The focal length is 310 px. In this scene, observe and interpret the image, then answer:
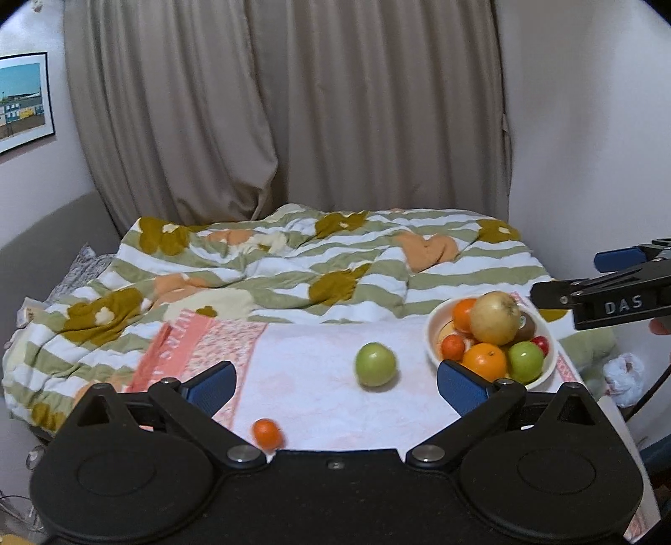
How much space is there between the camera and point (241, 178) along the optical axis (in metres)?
1.307

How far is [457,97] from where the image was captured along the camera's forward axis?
117.3cm

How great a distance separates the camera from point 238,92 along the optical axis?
1.102 meters

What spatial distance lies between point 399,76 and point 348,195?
2.146 ft

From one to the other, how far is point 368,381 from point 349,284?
520mm

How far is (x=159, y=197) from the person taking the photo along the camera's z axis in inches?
54.41

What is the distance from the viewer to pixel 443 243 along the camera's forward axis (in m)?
1.019

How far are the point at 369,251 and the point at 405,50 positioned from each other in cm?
95.9

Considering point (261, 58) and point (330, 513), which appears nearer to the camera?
point (330, 513)

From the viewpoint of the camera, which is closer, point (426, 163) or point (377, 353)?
point (377, 353)

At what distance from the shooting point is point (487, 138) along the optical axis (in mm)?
1247

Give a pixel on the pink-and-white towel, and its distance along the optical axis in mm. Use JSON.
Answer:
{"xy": [319, 369], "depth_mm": 429}

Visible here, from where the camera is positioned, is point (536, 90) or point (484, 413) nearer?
point (484, 413)

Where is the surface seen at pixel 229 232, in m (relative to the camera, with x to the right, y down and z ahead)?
(-0.432, -0.244, 1.200)

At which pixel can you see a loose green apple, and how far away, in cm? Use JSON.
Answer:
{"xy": [375, 364], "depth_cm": 37.4}

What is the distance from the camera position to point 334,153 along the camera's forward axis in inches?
54.66

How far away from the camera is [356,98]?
4.000 feet

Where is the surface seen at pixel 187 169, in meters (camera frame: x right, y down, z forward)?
(-0.708, -0.591, 1.293)

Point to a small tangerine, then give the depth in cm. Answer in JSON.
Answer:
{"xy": [267, 433], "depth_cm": 31.6}

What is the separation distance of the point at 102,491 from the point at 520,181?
1522 millimetres

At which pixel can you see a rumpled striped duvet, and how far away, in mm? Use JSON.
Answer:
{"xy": [273, 260], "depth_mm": 1033}
